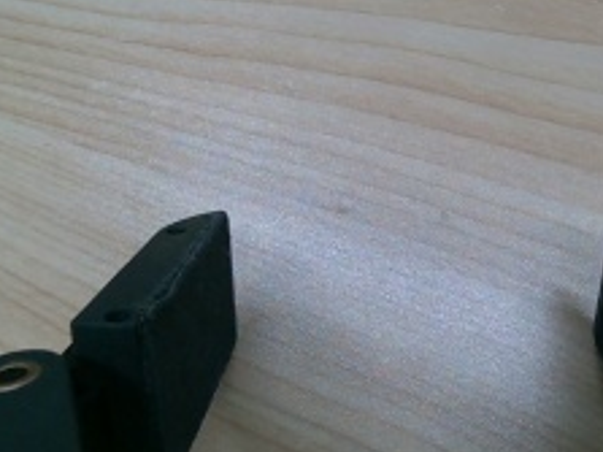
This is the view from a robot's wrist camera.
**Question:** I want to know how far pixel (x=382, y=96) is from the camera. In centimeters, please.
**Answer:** 13.0 cm

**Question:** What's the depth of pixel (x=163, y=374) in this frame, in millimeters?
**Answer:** 67 mm

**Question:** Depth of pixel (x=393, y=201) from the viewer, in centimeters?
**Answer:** 11.7 cm

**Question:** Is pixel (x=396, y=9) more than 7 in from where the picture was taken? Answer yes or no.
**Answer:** no

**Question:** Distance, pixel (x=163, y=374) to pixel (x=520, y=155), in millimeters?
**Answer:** 86 mm

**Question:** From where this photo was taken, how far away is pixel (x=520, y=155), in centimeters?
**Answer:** 11.9 cm

